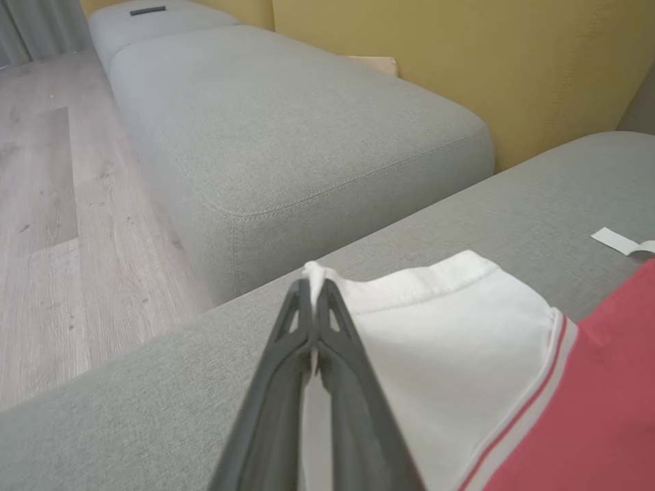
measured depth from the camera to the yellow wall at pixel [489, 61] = 64 centimetres.
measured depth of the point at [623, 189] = 39 centimetres.
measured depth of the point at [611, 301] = 25 centimetres.
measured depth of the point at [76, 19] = 248 centimetres.
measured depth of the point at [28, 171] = 118 centimetres.
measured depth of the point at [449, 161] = 57 centimetres.
